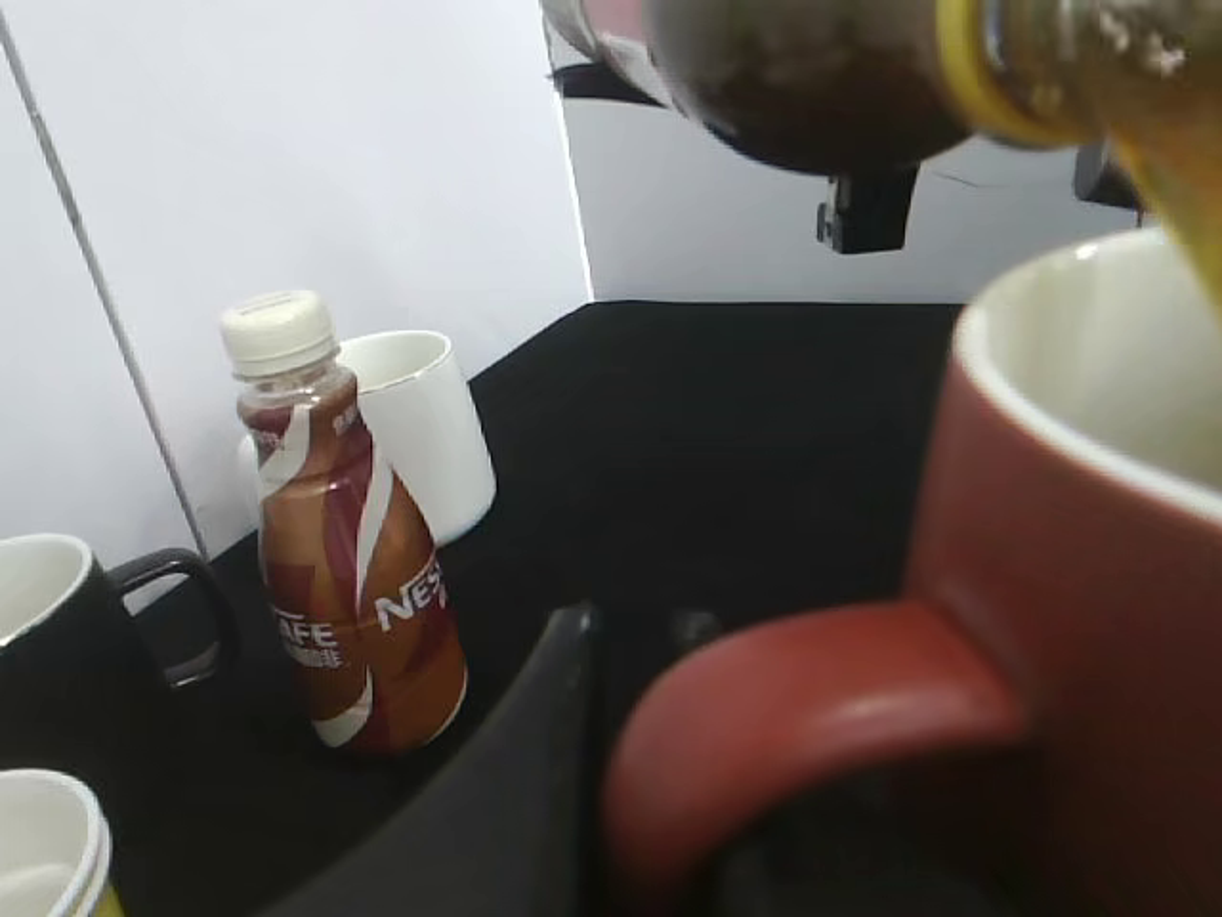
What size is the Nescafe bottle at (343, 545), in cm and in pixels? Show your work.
True size ≈ 16.1 cm
Opposite edges: (276, 294), (400, 752)
Size in the image = √((400 - 276)² + (752 - 294)²) = 474 px
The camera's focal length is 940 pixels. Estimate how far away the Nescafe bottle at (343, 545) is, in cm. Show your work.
Depth = focal length × true size / size in the image = 940 × 16.1 / 474 = 31.9 cm
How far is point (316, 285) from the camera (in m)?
0.54
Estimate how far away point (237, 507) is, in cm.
49.6
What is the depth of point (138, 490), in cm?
45.0
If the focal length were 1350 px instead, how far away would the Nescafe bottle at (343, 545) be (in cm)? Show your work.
Depth = focal length × true size / size in the image = 1350 × 16.1 / 474 = 45.9 cm
